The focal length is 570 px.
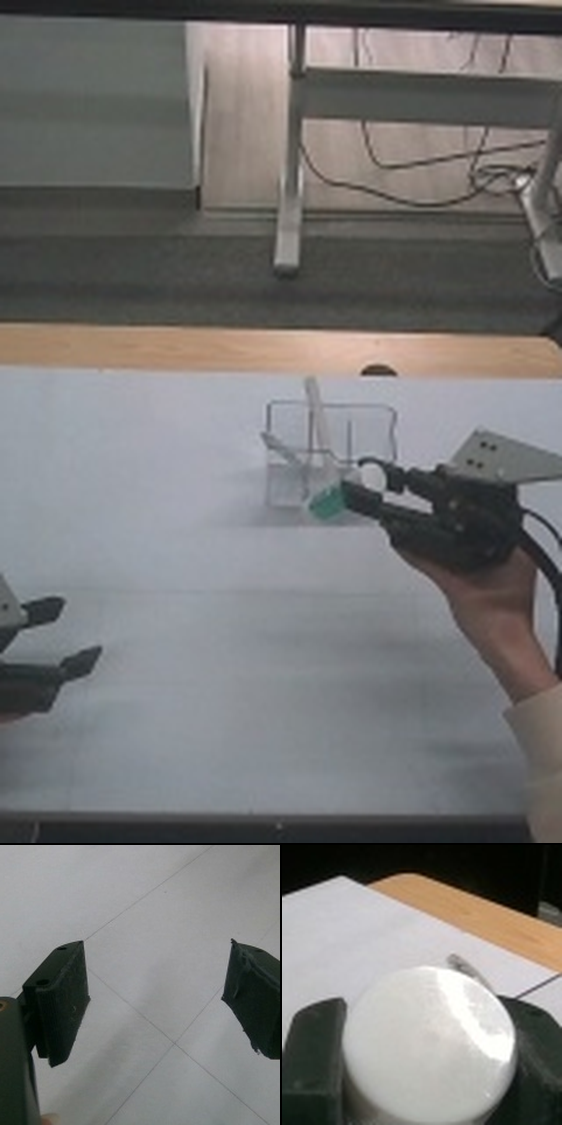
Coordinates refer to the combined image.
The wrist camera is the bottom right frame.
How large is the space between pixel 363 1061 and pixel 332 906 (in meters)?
0.517

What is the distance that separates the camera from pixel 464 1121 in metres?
0.084

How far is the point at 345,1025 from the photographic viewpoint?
0.300 ft

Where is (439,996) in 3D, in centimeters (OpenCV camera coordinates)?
(0.2, 0.2, 9.3)

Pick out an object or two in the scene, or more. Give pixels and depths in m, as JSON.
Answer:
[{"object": "bottle", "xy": [423, 1046], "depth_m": 0.088}]

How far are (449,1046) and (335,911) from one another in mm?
506

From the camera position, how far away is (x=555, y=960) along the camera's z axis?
52.2cm

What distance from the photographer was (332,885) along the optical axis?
2.092ft

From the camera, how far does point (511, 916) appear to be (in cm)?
60.2

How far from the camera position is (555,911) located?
205.0 cm

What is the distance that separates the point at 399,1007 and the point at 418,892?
581 mm

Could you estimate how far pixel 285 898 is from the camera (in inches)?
23.92

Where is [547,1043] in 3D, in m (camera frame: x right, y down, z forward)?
(0.019, 0.009, 0.089)

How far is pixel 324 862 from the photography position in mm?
1179

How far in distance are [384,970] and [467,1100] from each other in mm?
394
